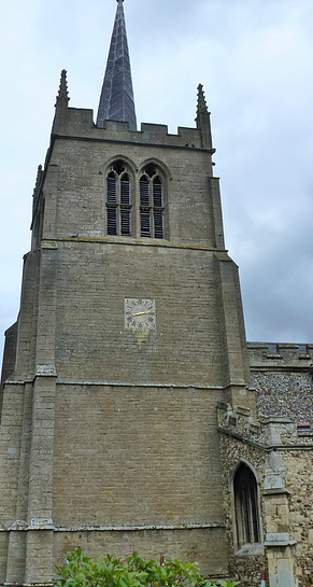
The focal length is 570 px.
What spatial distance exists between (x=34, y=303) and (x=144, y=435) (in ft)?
17.4

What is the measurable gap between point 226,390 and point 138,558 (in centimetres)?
1353

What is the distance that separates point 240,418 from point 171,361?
2854 millimetres

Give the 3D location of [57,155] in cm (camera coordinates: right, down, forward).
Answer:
(-338, -470, 1965)

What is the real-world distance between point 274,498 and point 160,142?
43.3 feet

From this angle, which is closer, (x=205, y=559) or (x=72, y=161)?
(x=205, y=559)

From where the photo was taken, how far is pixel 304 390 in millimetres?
20216

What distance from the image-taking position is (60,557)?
47.3 feet

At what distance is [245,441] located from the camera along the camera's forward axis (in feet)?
48.8

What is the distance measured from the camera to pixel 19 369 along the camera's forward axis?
16.7 m

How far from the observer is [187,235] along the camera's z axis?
19.7 metres

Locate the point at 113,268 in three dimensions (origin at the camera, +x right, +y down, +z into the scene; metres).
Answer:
(-1.38, -0.79, 18.33)

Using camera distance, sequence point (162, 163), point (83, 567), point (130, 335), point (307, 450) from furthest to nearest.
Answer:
point (162, 163) > point (130, 335) > point (307, 450) > point (83, 567)

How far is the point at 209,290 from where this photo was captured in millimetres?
18844

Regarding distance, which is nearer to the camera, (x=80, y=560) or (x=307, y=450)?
(x=80, y=560)

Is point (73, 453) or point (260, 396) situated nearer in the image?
point (73, 453)

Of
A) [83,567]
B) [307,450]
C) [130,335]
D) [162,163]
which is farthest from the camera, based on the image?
[162,163]

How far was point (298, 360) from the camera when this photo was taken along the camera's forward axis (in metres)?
20.7

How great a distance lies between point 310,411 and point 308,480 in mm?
6662

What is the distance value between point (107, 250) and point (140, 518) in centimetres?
823

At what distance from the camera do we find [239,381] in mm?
16970

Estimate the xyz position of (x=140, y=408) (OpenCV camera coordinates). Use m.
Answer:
(-0.47, 3.34, 16.53)

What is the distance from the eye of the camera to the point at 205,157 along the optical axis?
69.7 ft
